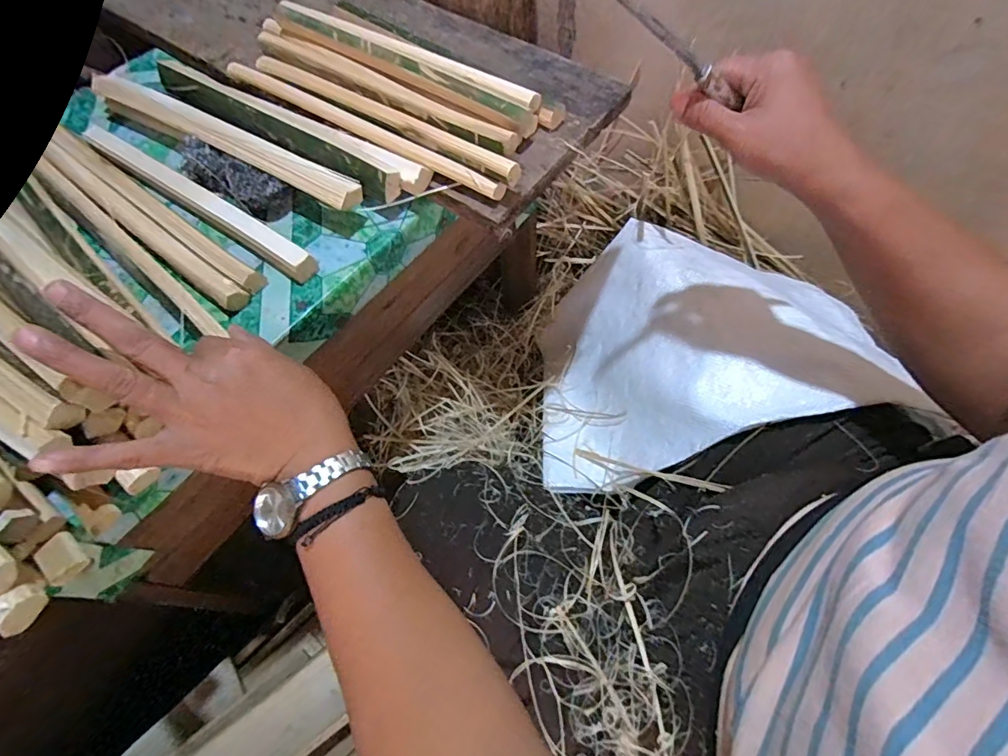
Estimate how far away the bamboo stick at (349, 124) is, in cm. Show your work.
Edges: (227, 66), (503, 194)
Actual span ≈ 26.2 cm
Span in pixels = √((503 − 227)² + (194 − 66)²) = 304 px
Focal length ≈ 490 px
Depth = focal length × actual span ÷ span in pixels = 490 × 26.2 ÷ 304 = 42.2 cm
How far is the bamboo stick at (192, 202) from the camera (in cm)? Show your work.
Edges: (88, 128), (314, 274)
Actual span ≈ 22.7 cm
Span in pixels = √((314 − 88)² + (274 − 128)²) = 269 px
Depth = focal length × actual span ÷ span in pixels = 490 × 22.7 ÷ 269 = 41.3 cm
